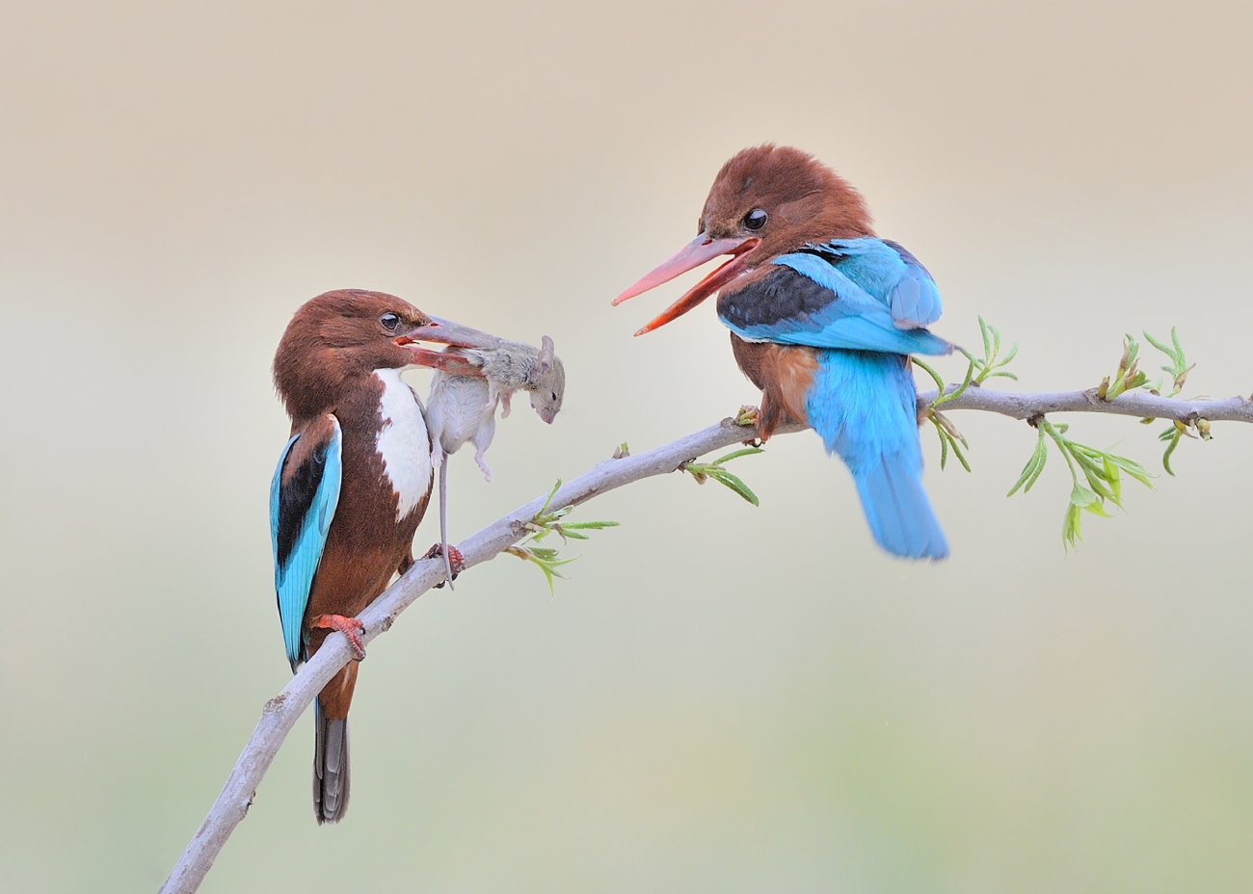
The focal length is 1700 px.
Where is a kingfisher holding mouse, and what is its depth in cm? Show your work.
Pixel: (349, 485)
Endpoints: (318, 819), (367, 293)
Apparent size = √((367 − 318)² + (819 − 293)²) = 528 px
Actual size ≈ 24.0 cm
Distance from the camera = focal length × actual size / apparent size = 1700 × 24.0 / 528 = 77.3 cm
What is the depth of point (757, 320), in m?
0.79
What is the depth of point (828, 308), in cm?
77.7
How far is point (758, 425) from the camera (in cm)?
78.7
